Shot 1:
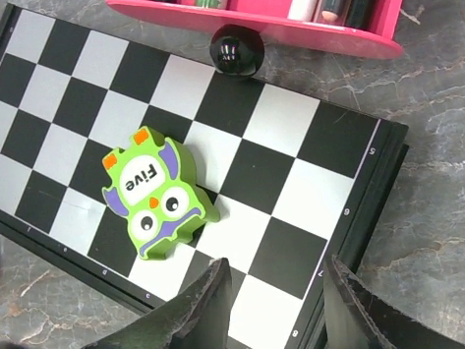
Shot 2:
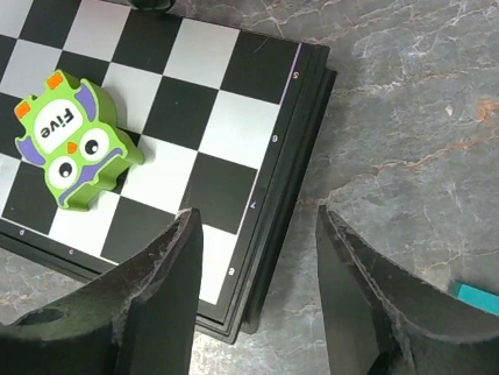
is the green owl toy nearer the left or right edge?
left

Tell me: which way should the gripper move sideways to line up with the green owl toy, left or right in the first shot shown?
left

